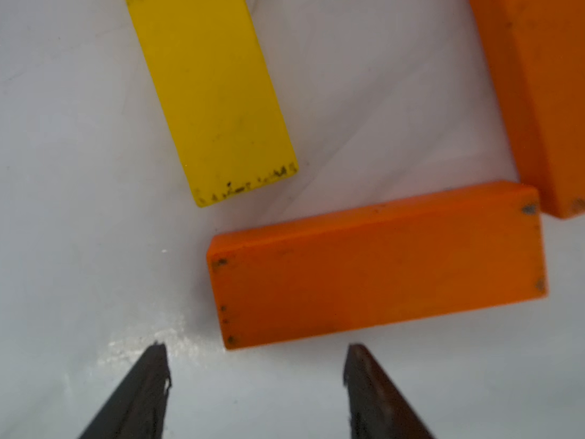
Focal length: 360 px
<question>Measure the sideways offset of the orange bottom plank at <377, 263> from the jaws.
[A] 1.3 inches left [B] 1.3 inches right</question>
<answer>[B] 1.3 inches right</answer>
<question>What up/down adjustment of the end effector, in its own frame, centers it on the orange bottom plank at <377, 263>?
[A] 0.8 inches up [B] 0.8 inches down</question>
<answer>[A] 0.8 inches up</answer>
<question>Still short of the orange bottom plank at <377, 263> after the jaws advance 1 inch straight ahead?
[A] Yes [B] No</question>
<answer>[B] No</answer>
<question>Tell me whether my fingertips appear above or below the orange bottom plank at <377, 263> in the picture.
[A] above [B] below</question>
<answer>[B] below</answer>
